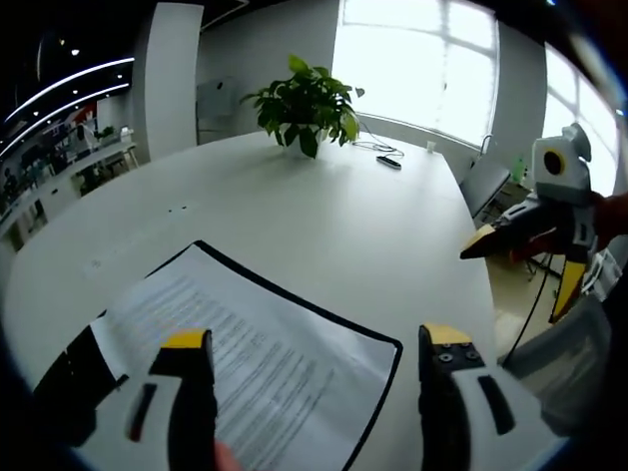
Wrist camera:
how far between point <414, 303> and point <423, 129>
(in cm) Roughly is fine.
210 cm
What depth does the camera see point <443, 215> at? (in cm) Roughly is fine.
45 cm
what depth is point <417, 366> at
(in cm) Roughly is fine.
17 cm
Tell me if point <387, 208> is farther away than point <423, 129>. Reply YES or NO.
NO
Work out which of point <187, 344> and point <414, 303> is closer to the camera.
point <187, 344>
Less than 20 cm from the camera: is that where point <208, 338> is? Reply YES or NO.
YES
